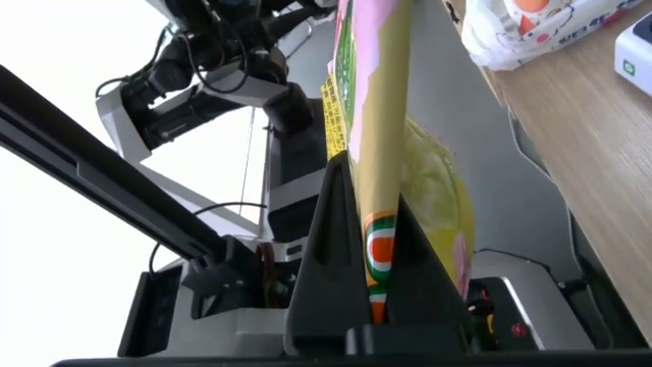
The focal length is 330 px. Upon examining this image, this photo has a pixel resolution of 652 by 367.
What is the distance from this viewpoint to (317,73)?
252.0cm

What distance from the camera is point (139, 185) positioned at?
0.965 ft

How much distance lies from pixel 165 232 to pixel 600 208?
1.481ft

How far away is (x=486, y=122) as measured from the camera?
1.366 metres

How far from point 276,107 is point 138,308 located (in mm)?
396

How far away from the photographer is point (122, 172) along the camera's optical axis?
28.1 centimetres

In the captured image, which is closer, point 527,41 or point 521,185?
point 527,41

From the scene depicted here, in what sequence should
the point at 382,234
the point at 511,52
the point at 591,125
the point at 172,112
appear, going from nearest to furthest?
the point at 382,234, the point at 591,125, the point at 511,52, the point at 172,112

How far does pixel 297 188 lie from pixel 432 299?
50.9 centimetres

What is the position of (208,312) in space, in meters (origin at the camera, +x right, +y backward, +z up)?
(-0.160, -0.456, -0.181)

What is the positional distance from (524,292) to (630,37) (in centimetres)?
70.6

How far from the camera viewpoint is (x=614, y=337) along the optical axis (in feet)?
2.630

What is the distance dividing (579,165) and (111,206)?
0.495 m

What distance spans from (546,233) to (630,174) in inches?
30.49

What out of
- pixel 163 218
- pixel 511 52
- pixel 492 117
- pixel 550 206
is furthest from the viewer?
pixel 492 117

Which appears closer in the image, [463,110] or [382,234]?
[382,234]

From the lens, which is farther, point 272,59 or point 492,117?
point 492,117

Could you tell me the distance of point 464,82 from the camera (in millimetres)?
1565

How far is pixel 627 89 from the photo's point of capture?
38.6 centimetres

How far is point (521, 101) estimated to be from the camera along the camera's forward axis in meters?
0.473

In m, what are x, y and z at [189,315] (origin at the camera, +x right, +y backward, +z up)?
(-0.189, -0.464, -0.189)

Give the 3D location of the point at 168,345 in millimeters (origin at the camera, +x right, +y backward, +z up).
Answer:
(-213, -450, -224)

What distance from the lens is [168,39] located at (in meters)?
0.526
